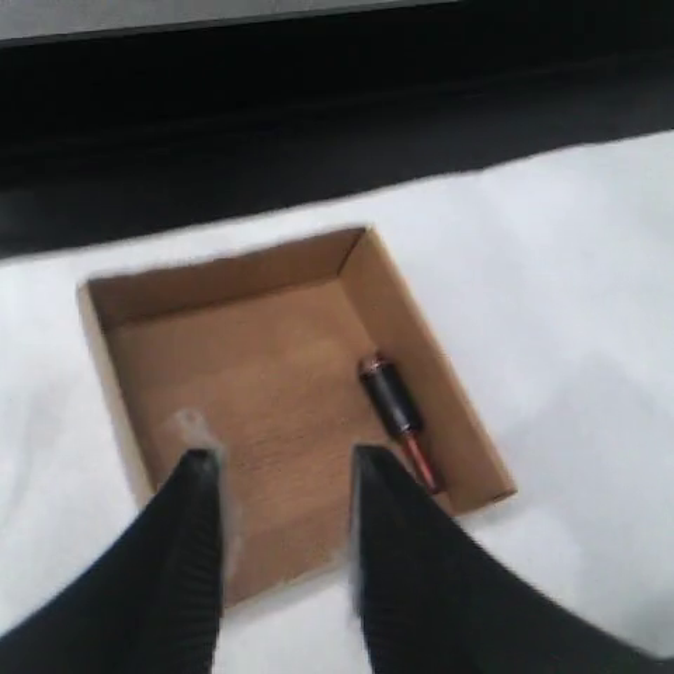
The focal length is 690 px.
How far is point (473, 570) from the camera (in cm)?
7.8
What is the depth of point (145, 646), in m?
0.065
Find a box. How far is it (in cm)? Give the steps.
Position in the image: (232, 351)
Endpoints: (233, 257), (346, 543)
Apparent span = √((346 − 233)² + (543 − 257)²) = 308 px
Actual span ≈ 15.1 cm
Distance from the camera = focal length × actual span ÷ apparent span = 690 × 15.1 ÷ 308 = 33.8 cm
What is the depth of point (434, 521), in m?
0.089
